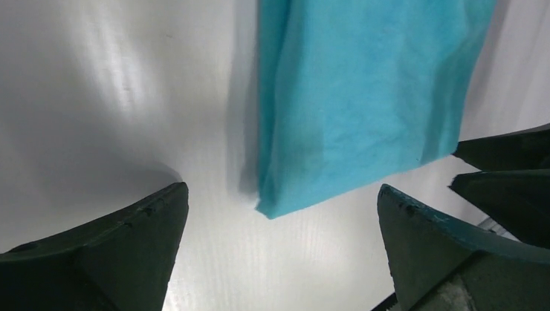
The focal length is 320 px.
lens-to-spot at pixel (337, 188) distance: 19 centimetres.
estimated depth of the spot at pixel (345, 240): 26 centimetres.
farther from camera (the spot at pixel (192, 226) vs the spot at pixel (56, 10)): The spot at pixel (192, 226).
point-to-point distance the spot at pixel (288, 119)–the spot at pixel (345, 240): 15 centimetres.
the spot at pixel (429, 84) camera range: 23 centimetres.
